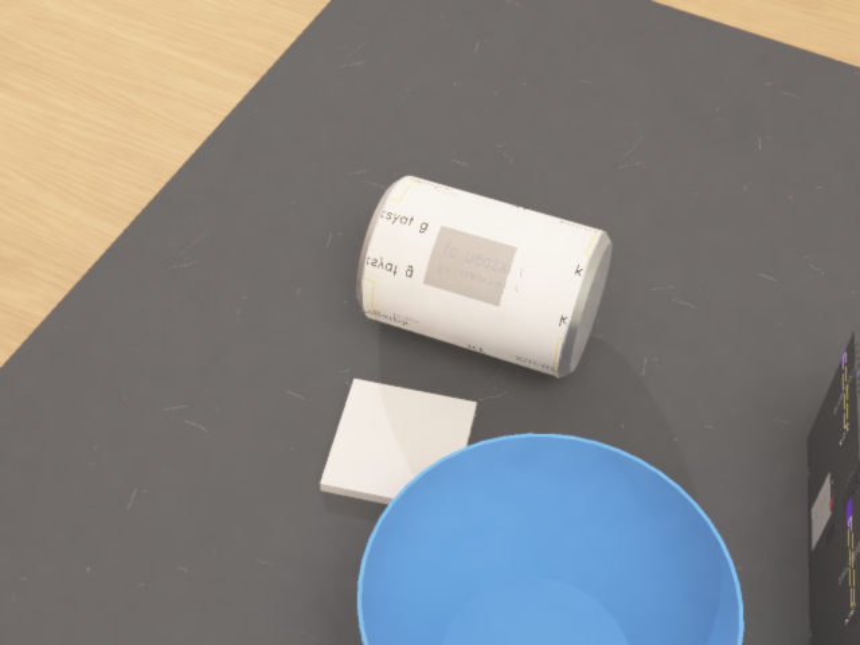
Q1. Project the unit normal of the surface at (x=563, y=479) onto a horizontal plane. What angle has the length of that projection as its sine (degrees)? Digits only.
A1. 73

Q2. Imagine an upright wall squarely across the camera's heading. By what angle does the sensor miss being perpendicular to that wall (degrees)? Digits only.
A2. 38

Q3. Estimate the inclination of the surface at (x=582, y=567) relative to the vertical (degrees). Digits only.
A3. 45

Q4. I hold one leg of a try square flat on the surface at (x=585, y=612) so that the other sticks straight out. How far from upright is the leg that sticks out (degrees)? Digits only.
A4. 0

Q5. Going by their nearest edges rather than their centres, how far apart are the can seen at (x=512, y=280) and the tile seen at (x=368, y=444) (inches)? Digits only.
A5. 0.9

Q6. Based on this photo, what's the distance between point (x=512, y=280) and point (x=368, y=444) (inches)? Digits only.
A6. 4.1

